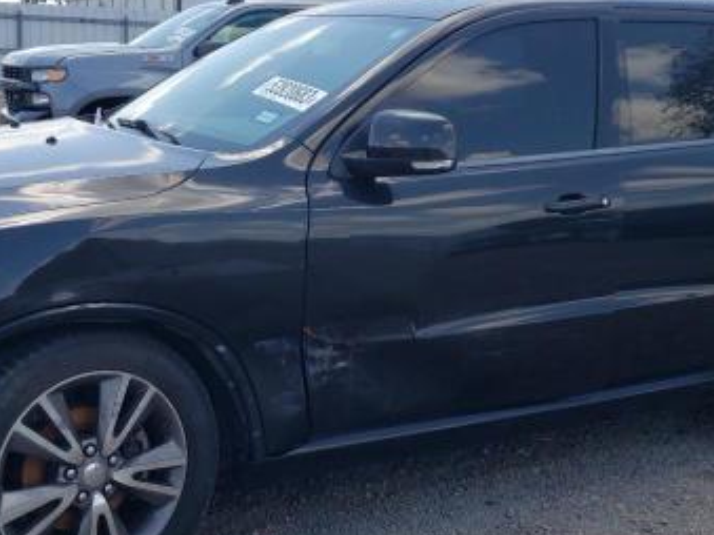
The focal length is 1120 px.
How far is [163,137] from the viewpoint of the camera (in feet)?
12.5

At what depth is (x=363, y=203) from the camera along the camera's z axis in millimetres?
3433

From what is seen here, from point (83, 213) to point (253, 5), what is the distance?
306 inches

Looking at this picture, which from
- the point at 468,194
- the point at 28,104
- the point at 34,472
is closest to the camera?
the point at 34,472

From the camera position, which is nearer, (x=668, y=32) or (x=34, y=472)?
(x=34, y=472)

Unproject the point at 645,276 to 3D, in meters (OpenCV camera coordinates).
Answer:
(1.02, 0.03, 3.97)

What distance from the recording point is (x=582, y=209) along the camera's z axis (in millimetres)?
3792

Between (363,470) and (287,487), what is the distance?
0.33 m

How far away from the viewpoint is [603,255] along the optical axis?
12.7 feet

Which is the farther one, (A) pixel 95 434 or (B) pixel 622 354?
(B) pixel 622 354

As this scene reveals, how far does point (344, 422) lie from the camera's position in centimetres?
349

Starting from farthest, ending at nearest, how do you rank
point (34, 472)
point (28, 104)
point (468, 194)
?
point (28, 104) → point (468, 194) → point (34, 472)

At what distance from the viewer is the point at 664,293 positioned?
13.2 ft

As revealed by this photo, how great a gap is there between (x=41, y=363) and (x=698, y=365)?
250 cm

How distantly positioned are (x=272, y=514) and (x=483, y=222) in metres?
1.26

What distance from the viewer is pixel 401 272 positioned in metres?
3.47

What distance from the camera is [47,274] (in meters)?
2.95

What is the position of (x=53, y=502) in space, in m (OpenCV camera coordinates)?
(-0.84, 0.65, 3.06)

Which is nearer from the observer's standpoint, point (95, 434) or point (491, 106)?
point (95, 434)

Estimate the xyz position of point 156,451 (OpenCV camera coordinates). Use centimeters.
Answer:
(-57, 53, 318)

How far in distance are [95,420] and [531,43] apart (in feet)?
6.38

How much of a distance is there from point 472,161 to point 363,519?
4.24ft

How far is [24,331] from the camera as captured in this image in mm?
2954
